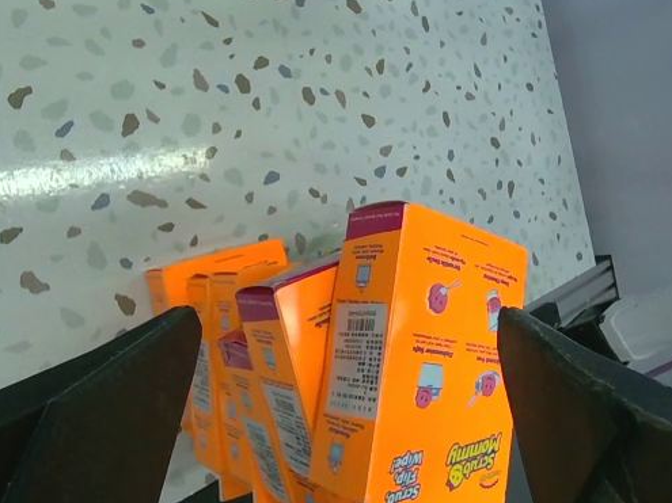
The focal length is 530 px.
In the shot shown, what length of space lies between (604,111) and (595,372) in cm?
83.7

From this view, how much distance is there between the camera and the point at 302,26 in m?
0.52

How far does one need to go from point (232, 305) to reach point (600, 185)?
720mm

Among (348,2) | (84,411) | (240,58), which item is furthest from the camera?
(348,2)

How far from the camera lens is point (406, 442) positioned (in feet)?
0.77

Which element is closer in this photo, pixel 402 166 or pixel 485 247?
pixel 485 247

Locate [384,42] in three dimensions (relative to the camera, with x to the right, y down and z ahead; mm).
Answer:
(56, -239, 591)

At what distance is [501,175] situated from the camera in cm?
70.4

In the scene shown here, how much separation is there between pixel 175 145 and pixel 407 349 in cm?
29.3

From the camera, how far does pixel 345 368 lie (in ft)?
0.81

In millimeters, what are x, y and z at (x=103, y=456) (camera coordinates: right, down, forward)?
(-41, 37, 99)

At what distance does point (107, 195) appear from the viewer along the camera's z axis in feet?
1.34

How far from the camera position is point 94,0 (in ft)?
1.34

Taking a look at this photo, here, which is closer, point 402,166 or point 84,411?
point 84,411

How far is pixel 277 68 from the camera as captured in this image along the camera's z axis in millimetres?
504

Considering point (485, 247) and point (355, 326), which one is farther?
point (485, 247)

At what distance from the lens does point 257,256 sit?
1.413 feet

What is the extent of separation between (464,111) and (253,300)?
0.50 m

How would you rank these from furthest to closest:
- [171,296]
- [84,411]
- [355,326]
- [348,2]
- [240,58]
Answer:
[348,2]
[240,58]
[171,296]
[355,326]
[84,411]

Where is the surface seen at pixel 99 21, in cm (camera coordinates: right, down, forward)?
(-18.2, -17.9, 41.2)

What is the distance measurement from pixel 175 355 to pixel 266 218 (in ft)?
1.18

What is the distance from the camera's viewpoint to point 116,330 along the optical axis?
0.41 meters

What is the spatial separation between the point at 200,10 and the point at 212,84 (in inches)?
2.61
